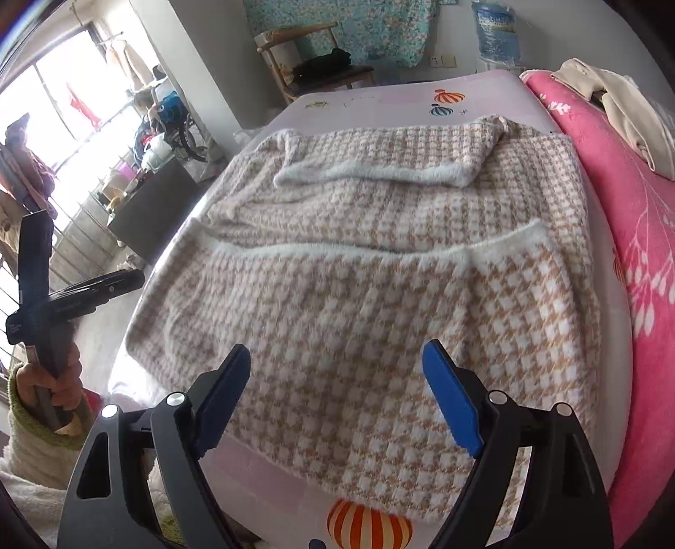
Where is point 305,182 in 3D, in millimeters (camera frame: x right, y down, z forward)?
(-30, -98, 248)

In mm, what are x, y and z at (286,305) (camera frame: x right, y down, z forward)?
(-33, 18, 176)

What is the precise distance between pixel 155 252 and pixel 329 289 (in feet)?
4.876

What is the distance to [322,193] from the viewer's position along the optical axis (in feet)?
0.770

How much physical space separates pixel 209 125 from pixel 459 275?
1.801 metres

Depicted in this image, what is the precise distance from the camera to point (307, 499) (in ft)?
0.441

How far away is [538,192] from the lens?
16.9 cm

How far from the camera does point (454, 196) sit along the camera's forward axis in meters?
0.185

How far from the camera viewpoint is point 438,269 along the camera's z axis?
0.506ft

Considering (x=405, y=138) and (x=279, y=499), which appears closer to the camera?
(x=279, y=499)

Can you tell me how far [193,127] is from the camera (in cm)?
151.7

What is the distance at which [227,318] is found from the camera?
195 mm

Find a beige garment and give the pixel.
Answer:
[625, 106]

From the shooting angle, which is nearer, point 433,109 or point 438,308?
point 438,308

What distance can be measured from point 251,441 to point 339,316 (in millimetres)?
107

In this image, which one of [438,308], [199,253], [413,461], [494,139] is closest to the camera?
[413,461]

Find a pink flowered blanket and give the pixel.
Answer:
(625, 237)

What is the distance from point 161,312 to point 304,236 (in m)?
0.197

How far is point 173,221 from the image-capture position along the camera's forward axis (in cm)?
123.9
